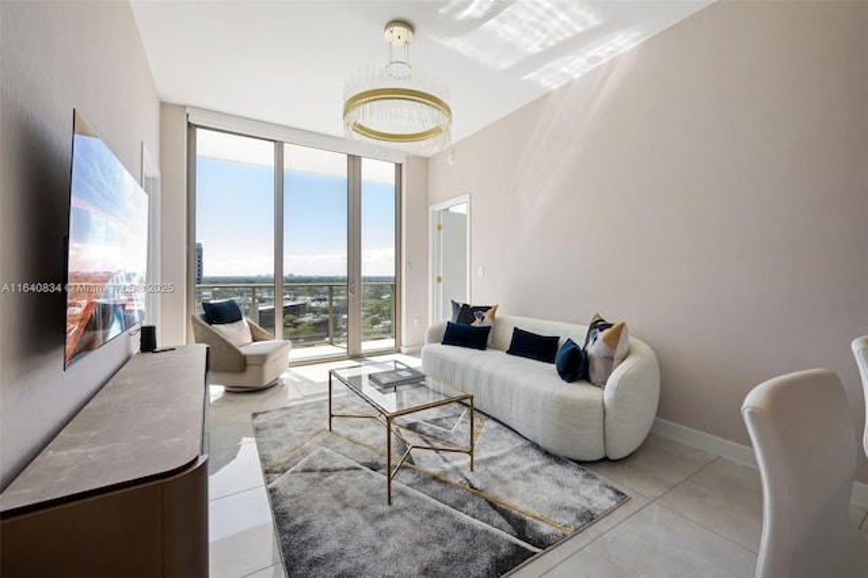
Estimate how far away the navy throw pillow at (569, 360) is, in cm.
254.1
